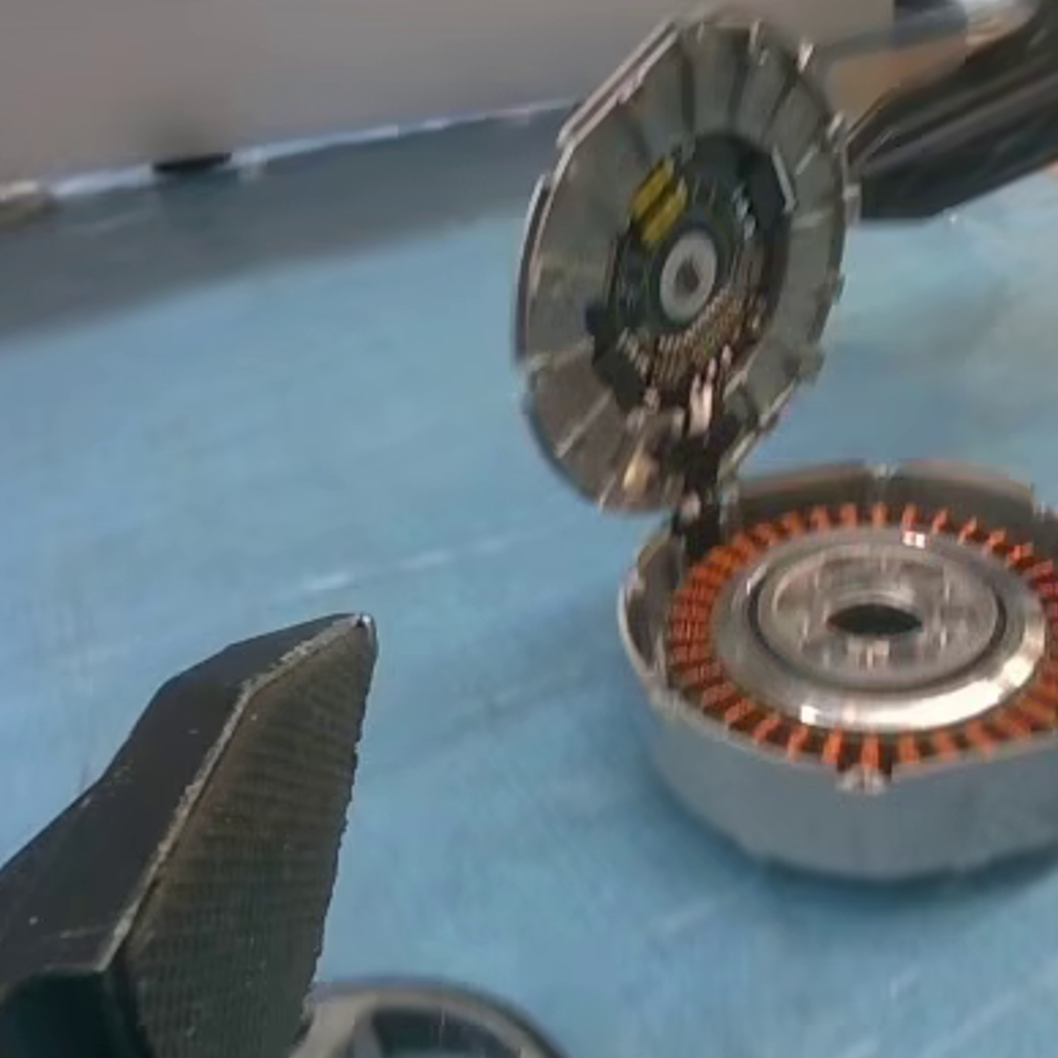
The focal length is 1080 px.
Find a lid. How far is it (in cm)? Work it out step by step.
Pixel: (691, 211)
Edge pixels: (631, 507), (733, 16)
Size in the image = √((733 − 631)² + (507 − 16)²) = 501 px
Actual size ≈ 9.1 cm
Depth = focal length × actual size ÷ size in the image = 1080 × 9.1 ÷ 501 = 19.6 cm
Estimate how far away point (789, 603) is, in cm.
20.4
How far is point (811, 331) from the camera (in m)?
0.234
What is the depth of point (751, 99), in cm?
19.7
